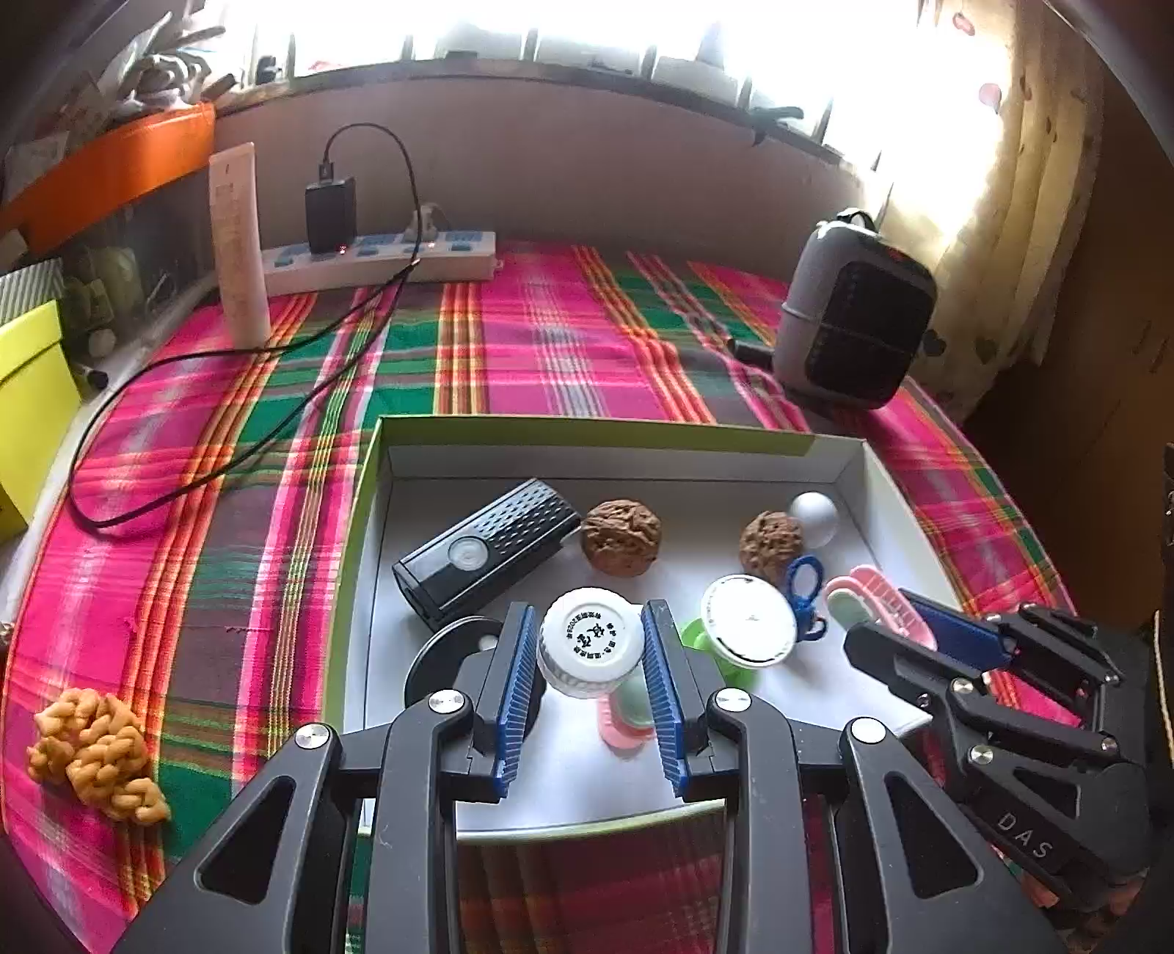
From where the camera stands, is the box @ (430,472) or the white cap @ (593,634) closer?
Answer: white cap
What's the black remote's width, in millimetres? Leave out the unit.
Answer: 27
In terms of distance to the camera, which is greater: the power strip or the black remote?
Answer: power strip
